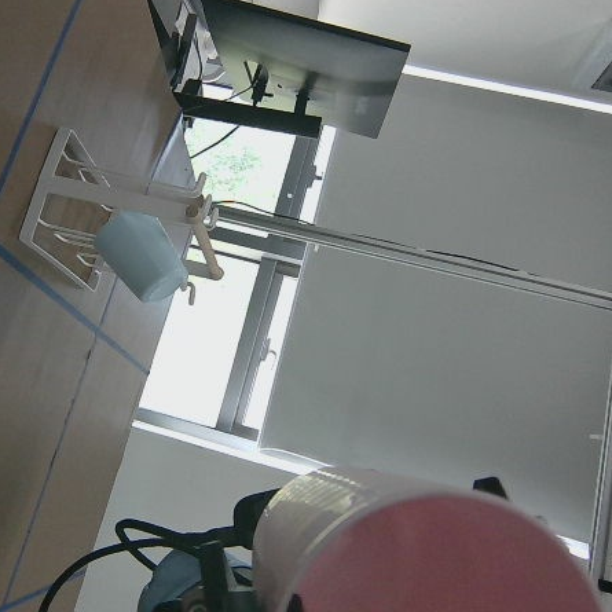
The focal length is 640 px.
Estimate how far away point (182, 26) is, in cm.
118.8
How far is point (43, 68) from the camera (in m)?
0.622
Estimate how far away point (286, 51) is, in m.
1.032
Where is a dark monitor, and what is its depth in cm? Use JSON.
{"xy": [334, 74], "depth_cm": 106.6}
